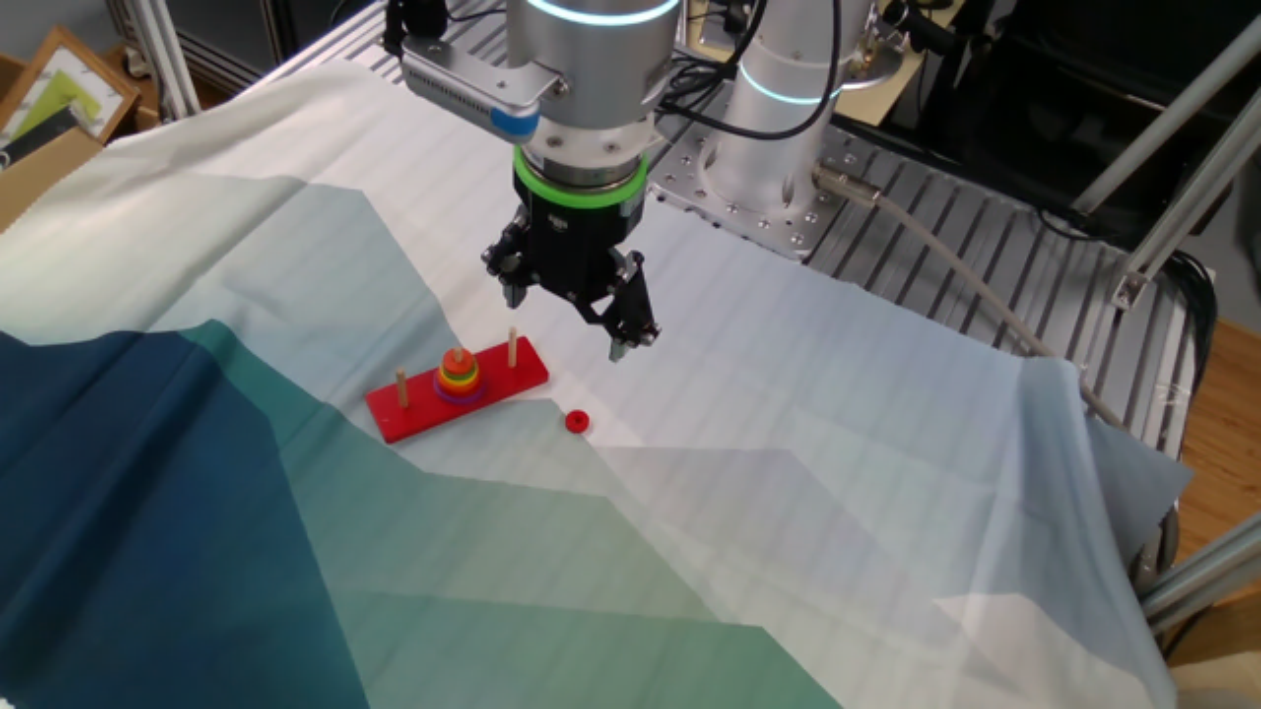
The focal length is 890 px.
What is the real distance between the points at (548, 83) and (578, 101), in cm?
1.9
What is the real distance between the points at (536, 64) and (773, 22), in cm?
55.1
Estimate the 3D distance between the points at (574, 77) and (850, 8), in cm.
55.3
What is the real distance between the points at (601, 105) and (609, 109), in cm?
0.6
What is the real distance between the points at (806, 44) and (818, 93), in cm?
6.9
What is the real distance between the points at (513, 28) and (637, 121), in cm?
8.7
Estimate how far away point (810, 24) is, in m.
0.943
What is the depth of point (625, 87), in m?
0.499
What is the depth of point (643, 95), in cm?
51.2
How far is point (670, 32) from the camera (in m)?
0.500
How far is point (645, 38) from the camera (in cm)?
47.8
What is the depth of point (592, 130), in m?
0.518
